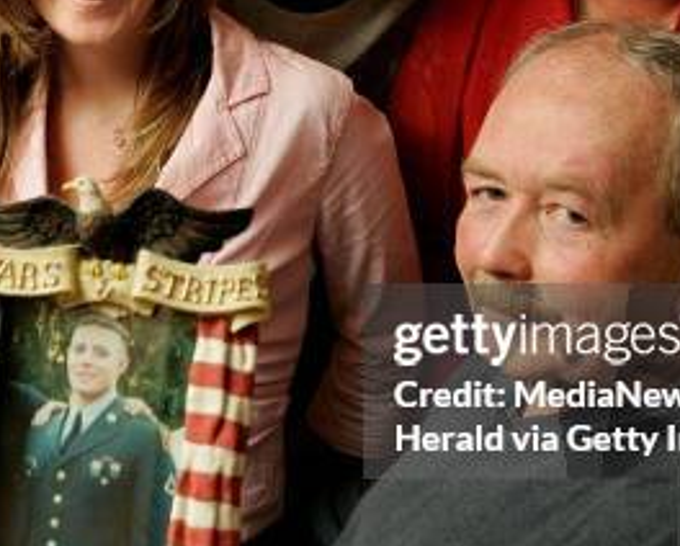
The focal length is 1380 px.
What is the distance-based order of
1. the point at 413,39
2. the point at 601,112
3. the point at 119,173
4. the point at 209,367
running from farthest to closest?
the point at 413,39 → the point at 119,173 → the point at 601,112 → the point at 209,367

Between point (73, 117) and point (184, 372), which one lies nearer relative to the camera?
point (184, 372)

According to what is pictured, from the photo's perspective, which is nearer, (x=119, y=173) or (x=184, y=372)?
(x=184, y=372)

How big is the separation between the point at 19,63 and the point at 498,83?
1.82 ft

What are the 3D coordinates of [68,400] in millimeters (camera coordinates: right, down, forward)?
(-176, 83, 895)

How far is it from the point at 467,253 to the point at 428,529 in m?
0.21

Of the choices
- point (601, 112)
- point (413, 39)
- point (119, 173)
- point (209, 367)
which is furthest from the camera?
point (413, 39)

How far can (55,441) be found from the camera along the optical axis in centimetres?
89

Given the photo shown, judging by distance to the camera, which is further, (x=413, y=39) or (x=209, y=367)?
(x=413, y=39)

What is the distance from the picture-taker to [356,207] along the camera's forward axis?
1.48m

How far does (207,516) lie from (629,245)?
40 cm

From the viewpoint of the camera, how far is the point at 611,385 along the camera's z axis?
1.07m

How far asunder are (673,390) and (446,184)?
0.64m

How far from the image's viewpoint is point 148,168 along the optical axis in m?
1.35

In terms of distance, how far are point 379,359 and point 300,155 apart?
25 centimetres

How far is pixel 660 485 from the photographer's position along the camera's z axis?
3.27 ft

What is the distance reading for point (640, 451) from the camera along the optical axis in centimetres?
104

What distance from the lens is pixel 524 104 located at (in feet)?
3.60

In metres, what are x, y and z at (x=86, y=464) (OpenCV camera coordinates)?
(-0.16, 0.12, 0.89)

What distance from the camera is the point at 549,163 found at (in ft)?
3.52

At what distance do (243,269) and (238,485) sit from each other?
5.4 inches

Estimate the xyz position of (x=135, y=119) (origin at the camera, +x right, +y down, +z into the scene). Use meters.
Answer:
(-0.21, -0.16, 1.41)

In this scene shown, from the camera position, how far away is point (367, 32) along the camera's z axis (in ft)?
5.63
